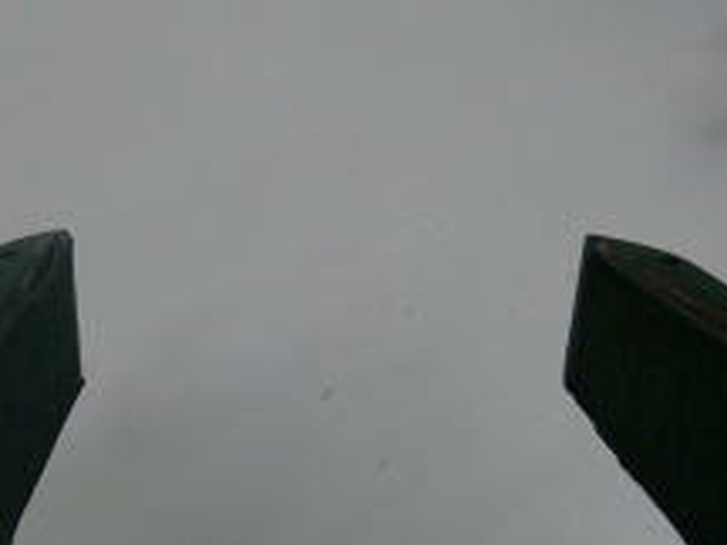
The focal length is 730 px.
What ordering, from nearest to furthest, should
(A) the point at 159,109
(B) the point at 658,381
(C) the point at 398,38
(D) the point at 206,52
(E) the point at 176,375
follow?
1. (B) the point at 658,381
2. (E) the point at 176,375
3. (A) the point at 159,109
4. (D) the point at 206,52
5. (C) the point at 398,38

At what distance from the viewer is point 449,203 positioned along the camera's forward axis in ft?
0.787

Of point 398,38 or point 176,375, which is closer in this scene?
point 176,375

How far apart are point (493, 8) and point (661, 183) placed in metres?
0.105

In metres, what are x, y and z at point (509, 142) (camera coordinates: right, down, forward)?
(0.050, -0.045, 0.262)

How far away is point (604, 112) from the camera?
0.281 metres

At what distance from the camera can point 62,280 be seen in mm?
89

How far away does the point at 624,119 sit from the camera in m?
0.281

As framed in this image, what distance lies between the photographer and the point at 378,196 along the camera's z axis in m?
0.235

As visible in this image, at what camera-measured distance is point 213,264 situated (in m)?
0.208

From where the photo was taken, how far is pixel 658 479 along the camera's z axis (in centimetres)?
9.0

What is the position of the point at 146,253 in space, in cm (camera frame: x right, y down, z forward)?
(-6.3, -0.5, 20.5)

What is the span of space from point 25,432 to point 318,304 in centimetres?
13.2

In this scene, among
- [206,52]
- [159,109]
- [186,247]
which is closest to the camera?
[186,247]

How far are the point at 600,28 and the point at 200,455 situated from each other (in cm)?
24.4

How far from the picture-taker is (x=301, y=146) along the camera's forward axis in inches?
9.57

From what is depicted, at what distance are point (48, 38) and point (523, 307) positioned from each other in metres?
0.191

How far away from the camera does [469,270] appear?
224 millimetres

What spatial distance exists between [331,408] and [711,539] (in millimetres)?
114

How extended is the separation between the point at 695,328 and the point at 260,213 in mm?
156

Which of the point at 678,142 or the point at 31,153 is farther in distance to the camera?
the point at 678,142

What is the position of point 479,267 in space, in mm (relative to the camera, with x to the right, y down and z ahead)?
(34, -2, 226)

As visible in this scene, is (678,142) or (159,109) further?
(678,142)
